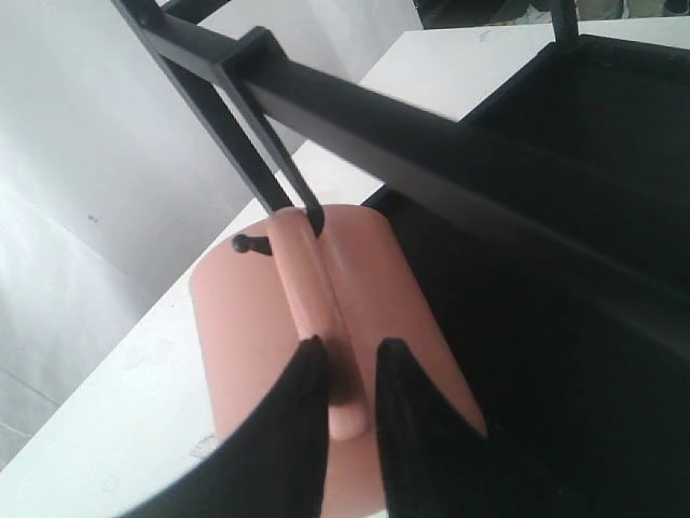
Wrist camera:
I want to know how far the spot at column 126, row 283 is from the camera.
~69 cm
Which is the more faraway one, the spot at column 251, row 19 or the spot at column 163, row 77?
the spot at column 251, row 19
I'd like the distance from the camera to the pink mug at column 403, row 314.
~17 cm
